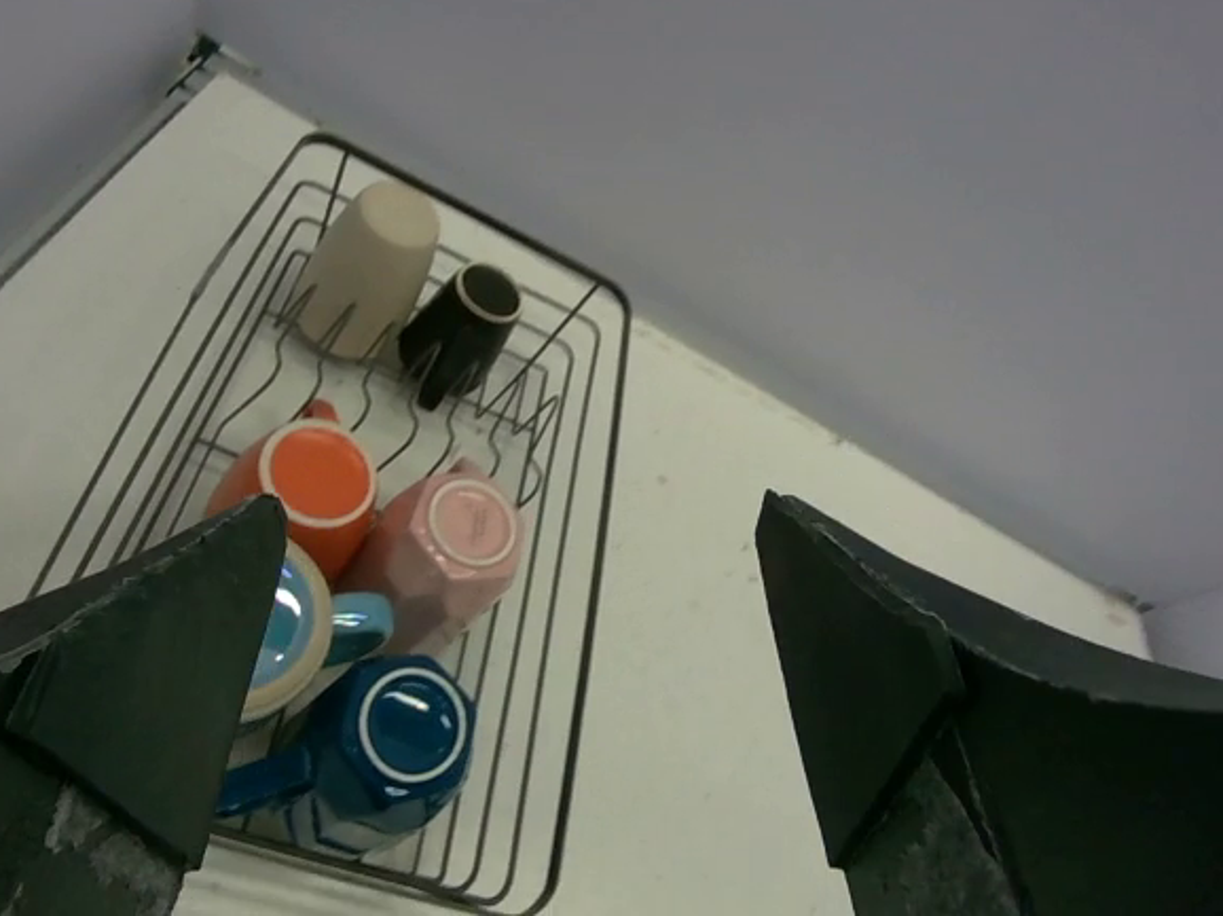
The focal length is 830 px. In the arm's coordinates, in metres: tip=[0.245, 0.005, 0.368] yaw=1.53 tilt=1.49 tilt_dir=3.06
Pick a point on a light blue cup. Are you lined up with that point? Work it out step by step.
Light blue cup: pixel (318, 631)
Where the gripper would land if lowered vertically: (196, 852)
Offset right in the picture ≈ 0.012 m
Offset up in the picture ≈ 0.066 m
Picture right, in the arm's axes = (cos(yaw), sin(yaw)) = (cos(1.53), sin(1.53)) = (0.041, 0.999)
Picture up, in the arm's axes = (-sin(yaw), cos(yaw)) = (-0.999, 0.041)
Move = offset right * picture right + offset up * picture up = 0.012 * (0.041, 0.999) + 0.066 * (-0.999, 0.041) = (-0.065, 0.015) m
New position = tip + move = (0.245, 0.005) + (-0.065, 0.015) = (0.180, 0.020) m
Distance to move = sqrt((-0.065)^2 + 0.015^2) = 0.067 m
Lined up (within 0.02 m)? 0.067 >= 0.02, so no
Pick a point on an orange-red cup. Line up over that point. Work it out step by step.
Orange-red cup: pixel (307, 462)
Where the gripper would land if lowered vertically: (196, 852)
Offset right in the picture ≈ -0.005 m, after correcting for the viewing angle (in raw pixels, the point is right of the landing spot)
Offset up in the picture ≈ 0.150 m
Picture right, in the arm's axes = (cos(yaw), sin(yaw)) = (cos(1.53), sin(1.53)) = (0.041, 0.999)
Picture up, in the arm's axes = (-sin(yaw), cos(yaw)) = (-0.999, 0.041)
Move = offset right * picture right + offset up * picture up = -0.005 * (0.041, 0.999) + 0.150 * (-0.999, 0.041) = (-0.150, 0.001) m
New position = tip + move = (0.245, 0.005) + (-0.150, 0.001) = (0.095, 0.006) m
Distance to move = sqrt((-0.150)^2 + 0.001^2) = 0.150 m
Already lined up (within 0.02 m)? 0.150 >= 0.02, so no
